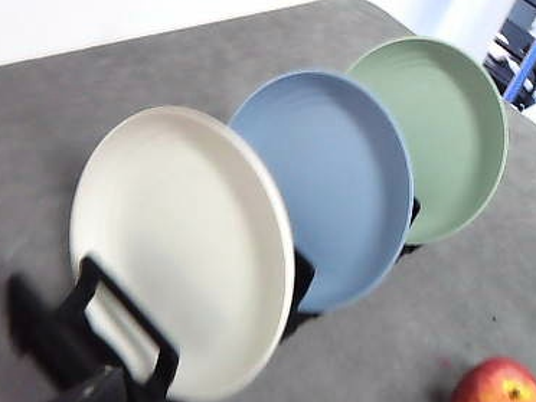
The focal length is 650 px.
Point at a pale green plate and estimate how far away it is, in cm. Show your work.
Pixel: (435, 140)
Opposite edges: (407, 38), (471, 220)
Apparent span = √((471 - 407)² + (220 - 38)²) = 193 px
Actual span ≈ 18.7 cm
Distance from the camera = focal length · actual span / apparent span = 650 · 18.7 / 193 = 63.0 cm
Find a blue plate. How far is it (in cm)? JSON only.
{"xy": [329, 183], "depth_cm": 56.4}
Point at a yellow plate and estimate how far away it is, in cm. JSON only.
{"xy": [179, 252], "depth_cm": 49.1}
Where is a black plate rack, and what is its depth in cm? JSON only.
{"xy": [107, 342], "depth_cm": 49.1}
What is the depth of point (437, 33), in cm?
143.1
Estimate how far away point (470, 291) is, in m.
0.686
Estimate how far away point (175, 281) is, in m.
0.495
